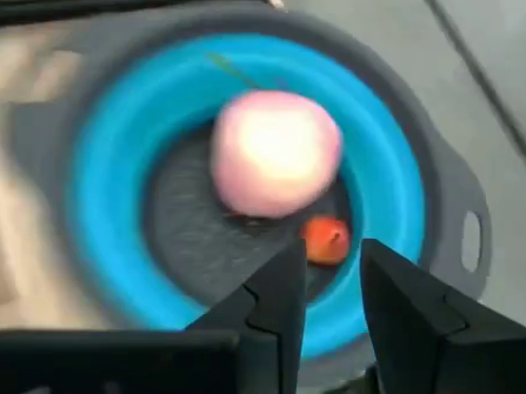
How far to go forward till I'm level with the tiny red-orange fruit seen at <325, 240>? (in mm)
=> 107 millimeters
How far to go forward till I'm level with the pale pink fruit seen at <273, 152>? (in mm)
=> 101 millimeters
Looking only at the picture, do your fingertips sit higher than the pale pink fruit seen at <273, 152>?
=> no
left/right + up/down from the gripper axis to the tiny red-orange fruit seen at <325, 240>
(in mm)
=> right by 5 millimeters, then down by 53 millimeters
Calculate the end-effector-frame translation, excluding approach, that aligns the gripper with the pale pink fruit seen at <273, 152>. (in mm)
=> left by 24 millimeters, then up by 3 millimeters
